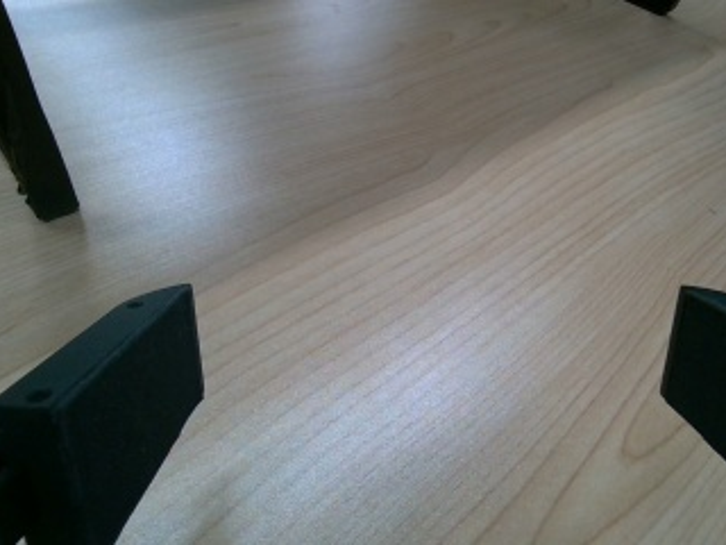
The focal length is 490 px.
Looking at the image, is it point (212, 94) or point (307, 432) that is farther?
point (212, 94)

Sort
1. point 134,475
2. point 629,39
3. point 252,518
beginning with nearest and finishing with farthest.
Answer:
1. point 134,475
2. point 252,518
3. point 629,39

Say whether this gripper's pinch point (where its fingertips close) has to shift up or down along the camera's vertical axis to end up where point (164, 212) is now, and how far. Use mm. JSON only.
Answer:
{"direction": "up", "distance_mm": 30}

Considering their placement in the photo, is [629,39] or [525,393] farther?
[629,39]

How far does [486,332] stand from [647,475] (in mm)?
61

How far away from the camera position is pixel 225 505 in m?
0.122

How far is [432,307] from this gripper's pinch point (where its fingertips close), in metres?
0.056

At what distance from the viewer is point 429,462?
13.4 centimetres

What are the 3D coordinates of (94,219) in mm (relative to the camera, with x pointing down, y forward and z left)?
(-19, 180, 96)

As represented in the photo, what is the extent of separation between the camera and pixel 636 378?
15.7 cm

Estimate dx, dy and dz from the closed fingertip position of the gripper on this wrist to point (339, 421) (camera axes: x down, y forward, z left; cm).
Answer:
(3.4, 2.6, 2.1)

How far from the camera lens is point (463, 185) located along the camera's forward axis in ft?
0.699

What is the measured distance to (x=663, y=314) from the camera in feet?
0.578

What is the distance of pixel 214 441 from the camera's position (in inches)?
5.22

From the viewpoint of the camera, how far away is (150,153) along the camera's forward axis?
0.673ft

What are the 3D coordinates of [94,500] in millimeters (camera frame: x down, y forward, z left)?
(29, 65, 35)

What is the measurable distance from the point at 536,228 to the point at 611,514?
0.359 feet

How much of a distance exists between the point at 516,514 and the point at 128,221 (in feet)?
0.519

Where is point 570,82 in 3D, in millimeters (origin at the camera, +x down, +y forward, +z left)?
(-113, 287, -124)

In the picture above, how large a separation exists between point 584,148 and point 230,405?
0.206 meters

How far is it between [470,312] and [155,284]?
10.6cm

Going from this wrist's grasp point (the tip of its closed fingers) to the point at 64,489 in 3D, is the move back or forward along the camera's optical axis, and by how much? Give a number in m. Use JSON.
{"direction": "back", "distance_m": 0.052}

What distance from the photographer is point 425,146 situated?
0.229m

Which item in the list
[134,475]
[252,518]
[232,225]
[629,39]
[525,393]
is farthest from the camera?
[629,39]

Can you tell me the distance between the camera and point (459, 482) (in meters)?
0.131

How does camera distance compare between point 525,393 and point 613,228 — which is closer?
point 525,393
